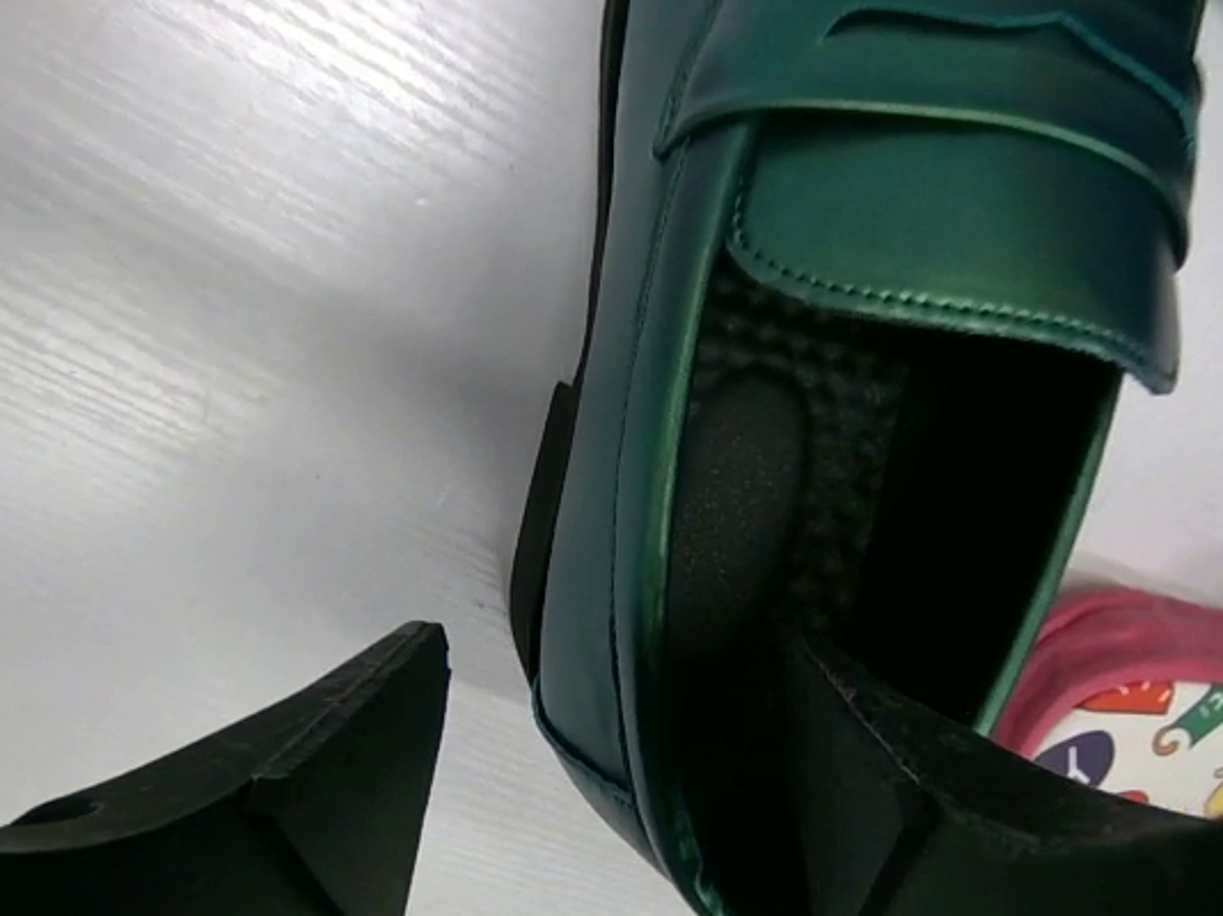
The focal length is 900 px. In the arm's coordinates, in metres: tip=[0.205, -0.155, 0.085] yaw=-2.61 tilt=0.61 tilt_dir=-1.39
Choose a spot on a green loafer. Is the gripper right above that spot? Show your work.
Green loafer: at (894, 209)
Spot straight below the gripper: (608, 641)
Offset right in the picture: about 0.040 m
Offset up in the picture: about 0.067 m
Picture right, in the arm's axes = (cos(yaw), sin(yaw)) = (cos(-2.61), sin(-2.61)) = (-0.862, -0.507)
Picture up, in the arm's axes = (-sin(yaw), cos(yaw)) = (0.507, -0.862)
Move = offset right * picture right + offset up * picture up = 0.040 * (-0.862, -0.507) + 0.067 * (0.507, -0.862) = (-0.001, -0.078) m
Target = tip + move = (0.205, -0.155) + (-0.001, -0.078) = (0.204, -0.233) m
Distance to move = sqrt((-0.001)^2 + (-0.078)^2) = 0.078 m
Lined up (within 0.02 m)? 0.078 >= 0.02, so no
